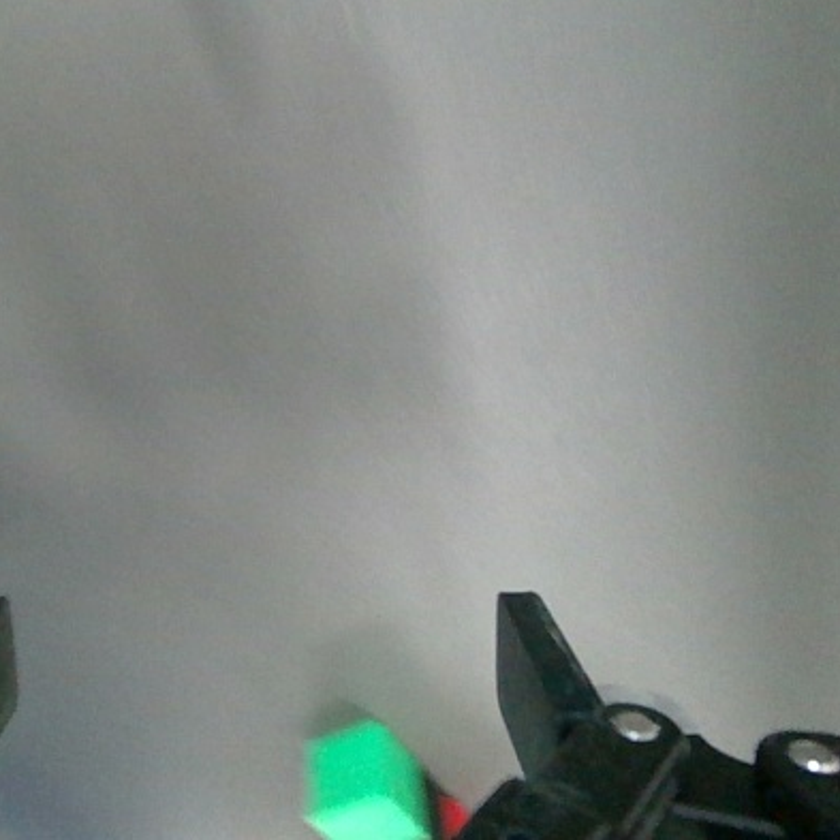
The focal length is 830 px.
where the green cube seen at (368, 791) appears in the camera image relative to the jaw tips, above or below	Below.
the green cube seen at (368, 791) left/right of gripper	Right.
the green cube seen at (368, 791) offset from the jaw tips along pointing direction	16 cm.
